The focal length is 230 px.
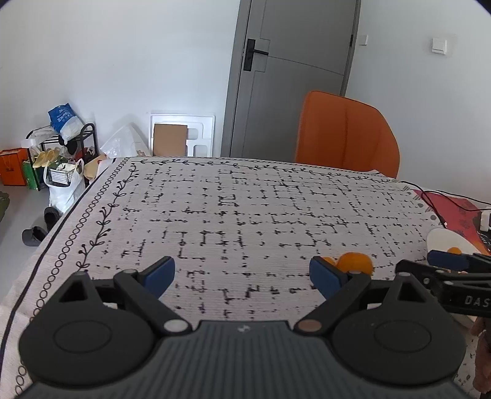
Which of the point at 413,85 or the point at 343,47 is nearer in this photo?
the point at 413,85

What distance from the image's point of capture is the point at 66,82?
1.151 meters

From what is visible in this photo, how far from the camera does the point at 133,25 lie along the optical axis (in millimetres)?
1050

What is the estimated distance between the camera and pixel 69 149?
1.314 metres

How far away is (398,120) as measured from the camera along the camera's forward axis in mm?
996

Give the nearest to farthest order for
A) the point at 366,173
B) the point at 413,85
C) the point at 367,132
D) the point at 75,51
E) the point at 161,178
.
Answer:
the point at 161,178 < the point at 366,173 < the point at 367,132 < the point at 413,85 < the point at 75,51

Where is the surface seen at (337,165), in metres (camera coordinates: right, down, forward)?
(0.328, -0.139, 0.740)

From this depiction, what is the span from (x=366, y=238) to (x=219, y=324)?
296mm

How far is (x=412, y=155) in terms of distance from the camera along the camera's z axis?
92.5 cm

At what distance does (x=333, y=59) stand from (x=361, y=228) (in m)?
1.597

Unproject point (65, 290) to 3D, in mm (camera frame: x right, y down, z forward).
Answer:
(-73, 35, 67)

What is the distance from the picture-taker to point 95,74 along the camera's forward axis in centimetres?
118.6

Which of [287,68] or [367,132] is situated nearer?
[367,132]

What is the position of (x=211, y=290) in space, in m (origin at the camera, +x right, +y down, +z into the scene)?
(-0.029, 0.079, 0.198)

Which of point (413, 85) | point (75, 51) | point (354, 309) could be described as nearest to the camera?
point (354, 309)

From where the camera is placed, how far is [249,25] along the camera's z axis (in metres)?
1.166

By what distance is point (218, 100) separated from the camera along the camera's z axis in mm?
1471

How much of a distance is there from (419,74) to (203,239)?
4.270 ft

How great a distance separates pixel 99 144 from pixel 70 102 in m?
0.455

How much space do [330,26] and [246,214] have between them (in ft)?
5.570

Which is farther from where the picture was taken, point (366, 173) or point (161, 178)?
point (366, 173)

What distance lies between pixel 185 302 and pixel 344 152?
0.755 metres

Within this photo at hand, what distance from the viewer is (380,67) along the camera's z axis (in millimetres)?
1062
